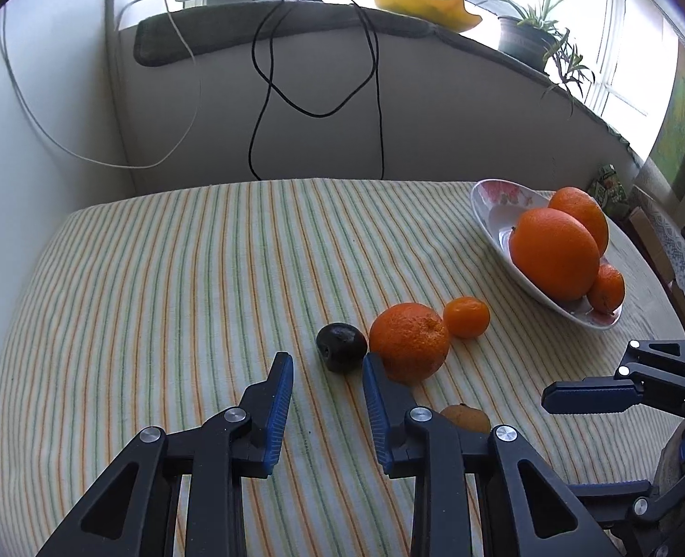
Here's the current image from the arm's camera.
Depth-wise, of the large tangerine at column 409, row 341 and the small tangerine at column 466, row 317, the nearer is the large tangerine.
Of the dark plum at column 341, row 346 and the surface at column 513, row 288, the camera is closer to the dark plum at column 341, row 346.
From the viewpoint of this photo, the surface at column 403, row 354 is 4.7 in away.
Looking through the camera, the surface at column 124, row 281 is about 5.9 in away.
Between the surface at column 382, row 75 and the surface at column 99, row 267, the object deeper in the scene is the surface at column 382, row 75.
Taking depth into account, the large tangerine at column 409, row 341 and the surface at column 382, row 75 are 16.0 in apart.
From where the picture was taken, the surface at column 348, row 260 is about 7.3 in away.
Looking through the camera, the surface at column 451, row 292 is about 7.2 in away.
